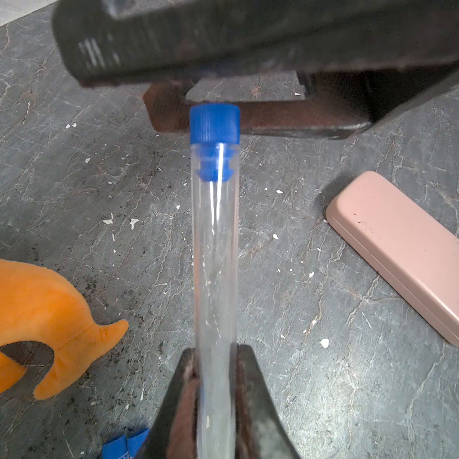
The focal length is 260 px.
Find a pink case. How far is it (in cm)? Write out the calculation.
Location: (451, 285)
Edge pixels: (397, 291), (448, 231)
Apparent size = sqrt((448 - 397)^2 + (291 - 231)^2) = 79 px
Real size: about 7.3 cm
Depth = focal length * real size / apparent size = 260 * 7.3 / 79 = 24.0 cm
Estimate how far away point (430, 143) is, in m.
0.330
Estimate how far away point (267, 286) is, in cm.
23.9
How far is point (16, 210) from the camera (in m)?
0.251
